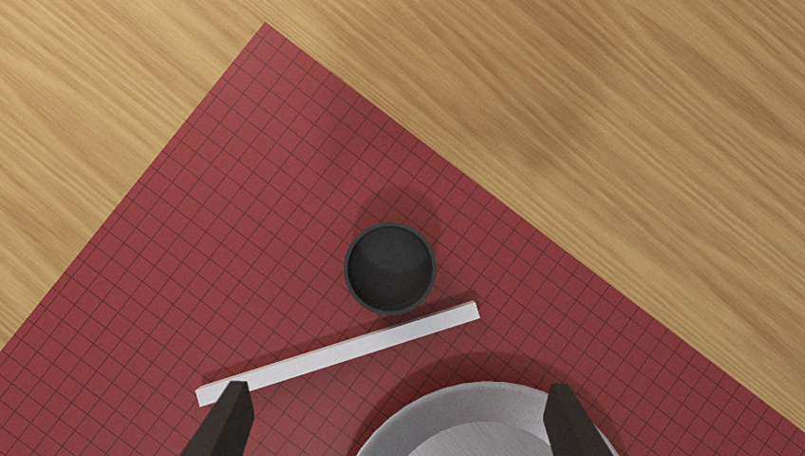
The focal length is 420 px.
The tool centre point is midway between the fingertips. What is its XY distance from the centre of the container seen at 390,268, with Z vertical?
1.4 in
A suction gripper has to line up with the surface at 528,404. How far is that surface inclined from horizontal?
23 deg
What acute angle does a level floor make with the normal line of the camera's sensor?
87 deg
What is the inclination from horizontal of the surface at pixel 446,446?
0 deg
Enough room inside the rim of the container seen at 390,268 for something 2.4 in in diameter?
nope
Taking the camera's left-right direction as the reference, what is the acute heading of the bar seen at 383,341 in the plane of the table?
17 deg
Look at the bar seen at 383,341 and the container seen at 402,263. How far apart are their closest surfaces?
0.3 in
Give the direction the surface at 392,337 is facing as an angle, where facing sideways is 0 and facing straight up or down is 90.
90 deg
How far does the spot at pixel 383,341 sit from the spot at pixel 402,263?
1.6 in
